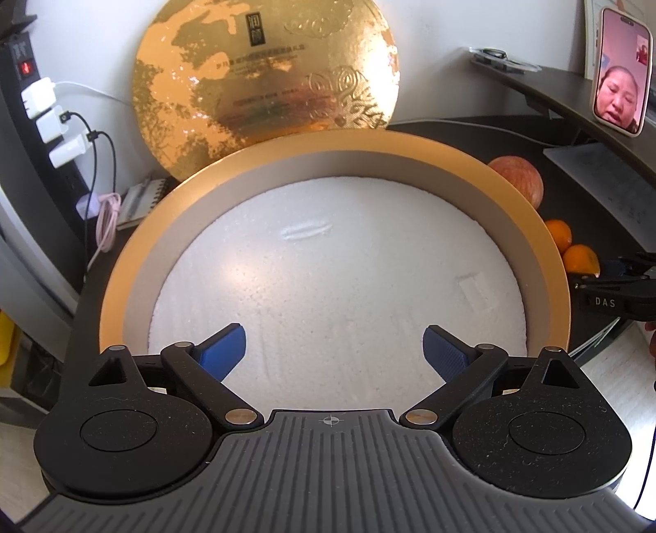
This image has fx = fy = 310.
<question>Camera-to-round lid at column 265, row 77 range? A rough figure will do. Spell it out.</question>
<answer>Three hundred thirty millimetres</answer>
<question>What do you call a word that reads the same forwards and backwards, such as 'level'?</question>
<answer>It's called a palindrome.</answer>
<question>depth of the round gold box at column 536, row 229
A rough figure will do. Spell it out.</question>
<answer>Two hundred nine millimetres</answer>
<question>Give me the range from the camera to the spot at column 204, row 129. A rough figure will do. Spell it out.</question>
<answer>Three hundred forty-four millimetres</answer>
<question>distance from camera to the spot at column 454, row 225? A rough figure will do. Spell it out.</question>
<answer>Three hundred two millimetres</answer>
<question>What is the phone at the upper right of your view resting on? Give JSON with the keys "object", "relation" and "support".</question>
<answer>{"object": "phone", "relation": "on", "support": "raised dark shelf"}</answer>
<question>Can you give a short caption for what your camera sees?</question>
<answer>Gripper over an open round box</answer>
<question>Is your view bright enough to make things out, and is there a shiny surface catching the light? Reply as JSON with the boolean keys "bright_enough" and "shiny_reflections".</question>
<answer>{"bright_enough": true, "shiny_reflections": true}</answer>
